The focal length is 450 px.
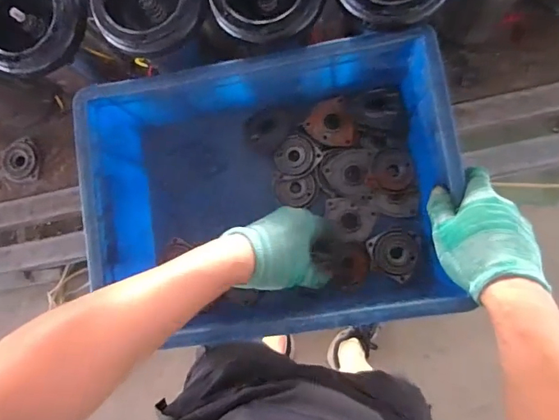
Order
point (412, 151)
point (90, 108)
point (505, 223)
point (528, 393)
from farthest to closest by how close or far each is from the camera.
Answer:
point (412, 151) > point (90, 108) > point (505, 223) > point (528, 393)

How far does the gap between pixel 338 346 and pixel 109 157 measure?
92.6 centimetres

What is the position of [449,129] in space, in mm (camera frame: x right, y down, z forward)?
(173, -81, 454)

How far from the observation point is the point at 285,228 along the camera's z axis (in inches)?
17.80

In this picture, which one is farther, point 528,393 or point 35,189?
point 35,189

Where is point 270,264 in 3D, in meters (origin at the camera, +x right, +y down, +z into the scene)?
(-0.009, 0.052, 0.431)

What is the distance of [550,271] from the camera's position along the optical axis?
58.20 inches

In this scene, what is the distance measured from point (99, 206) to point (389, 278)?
36.2cm

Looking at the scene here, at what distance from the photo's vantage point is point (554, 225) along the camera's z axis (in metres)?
1.436

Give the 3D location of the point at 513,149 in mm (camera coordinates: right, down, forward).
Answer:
(316, -82, 603)

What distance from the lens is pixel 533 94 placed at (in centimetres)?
60.5

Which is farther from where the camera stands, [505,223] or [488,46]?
[488,46]

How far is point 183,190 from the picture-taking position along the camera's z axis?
65.9cm

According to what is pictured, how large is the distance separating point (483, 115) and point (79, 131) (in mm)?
511

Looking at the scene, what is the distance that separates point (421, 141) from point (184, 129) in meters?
0.323

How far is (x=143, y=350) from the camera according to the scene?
0.384m

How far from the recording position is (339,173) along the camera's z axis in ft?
1.907

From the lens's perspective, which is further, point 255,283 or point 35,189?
point 35,189

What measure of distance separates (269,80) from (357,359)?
892 millimetres

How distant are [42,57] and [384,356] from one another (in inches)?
42.77

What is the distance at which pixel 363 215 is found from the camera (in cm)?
58.4

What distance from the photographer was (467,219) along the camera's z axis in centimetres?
41.0

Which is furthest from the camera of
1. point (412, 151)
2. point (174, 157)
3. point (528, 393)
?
point (174, 157)
